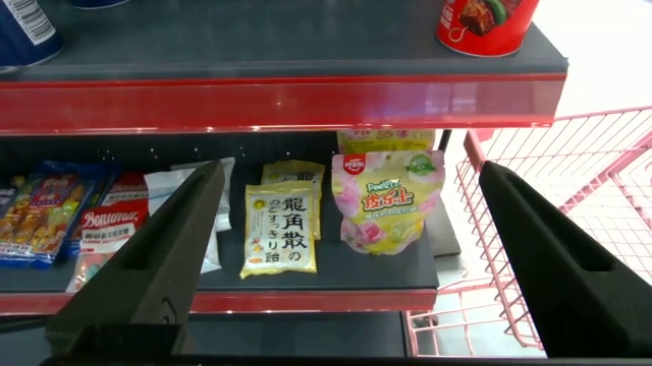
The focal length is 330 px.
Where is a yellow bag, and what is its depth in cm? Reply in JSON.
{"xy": [279, 240], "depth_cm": 62.4}
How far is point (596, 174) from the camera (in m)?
0.666
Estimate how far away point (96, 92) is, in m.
0.243
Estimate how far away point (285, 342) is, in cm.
89.8
